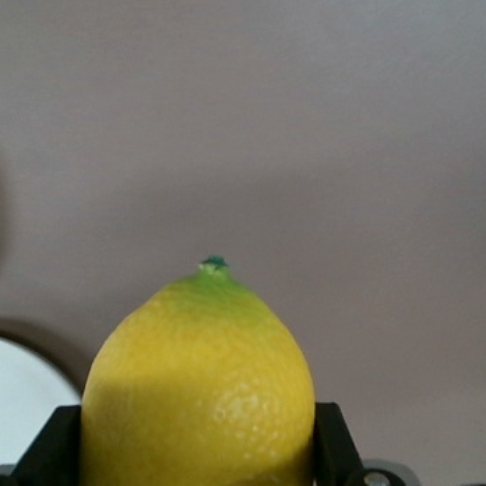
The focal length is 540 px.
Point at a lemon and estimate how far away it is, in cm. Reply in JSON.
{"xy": [197, 401], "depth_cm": 11.9}
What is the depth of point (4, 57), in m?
0.360
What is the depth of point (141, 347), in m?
0.129
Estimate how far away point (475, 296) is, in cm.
36.8
